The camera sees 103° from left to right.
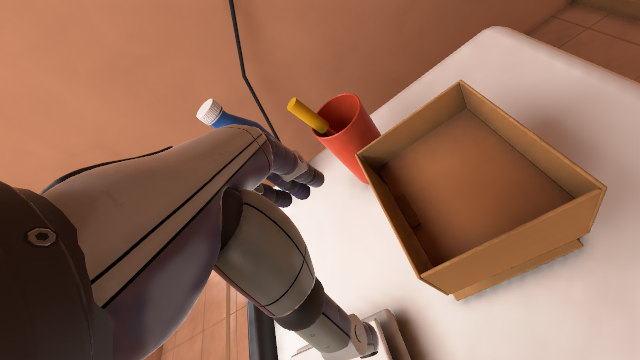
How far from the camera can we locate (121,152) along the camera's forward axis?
1279 millimetres

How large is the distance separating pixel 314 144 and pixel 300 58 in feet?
1.661

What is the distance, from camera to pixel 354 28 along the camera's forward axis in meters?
1.125

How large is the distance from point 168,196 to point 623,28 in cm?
178.9

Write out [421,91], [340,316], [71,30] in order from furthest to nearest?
[71,30] > [421,91] > [340,316]

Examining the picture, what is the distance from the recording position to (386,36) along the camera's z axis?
3.878 feet

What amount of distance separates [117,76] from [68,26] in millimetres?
194

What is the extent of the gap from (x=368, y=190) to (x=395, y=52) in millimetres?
1072

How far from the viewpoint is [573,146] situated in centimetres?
29.1

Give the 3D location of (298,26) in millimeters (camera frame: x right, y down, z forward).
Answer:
(-89, -638, 1067)

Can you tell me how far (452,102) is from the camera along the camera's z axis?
0.272 m

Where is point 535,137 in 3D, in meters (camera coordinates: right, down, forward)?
(0.161, -0.032, 0.192)

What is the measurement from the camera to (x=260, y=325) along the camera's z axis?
41.9 cm

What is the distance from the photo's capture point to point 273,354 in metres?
0.404

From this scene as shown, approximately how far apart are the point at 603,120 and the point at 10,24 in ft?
5.040

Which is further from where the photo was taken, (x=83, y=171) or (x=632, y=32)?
(x=632, y=32)

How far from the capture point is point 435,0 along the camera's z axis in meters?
1.122

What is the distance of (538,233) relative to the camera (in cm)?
18.6

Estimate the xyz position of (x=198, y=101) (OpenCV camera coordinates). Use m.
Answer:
(-0.563, -0.364, 1.190)

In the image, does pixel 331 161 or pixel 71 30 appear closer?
pixel 331 161

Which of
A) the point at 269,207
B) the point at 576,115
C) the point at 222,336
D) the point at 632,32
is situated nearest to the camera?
the point at 269,207

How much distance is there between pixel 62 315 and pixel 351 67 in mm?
1350

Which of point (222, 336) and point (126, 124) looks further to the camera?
point (222, 336)
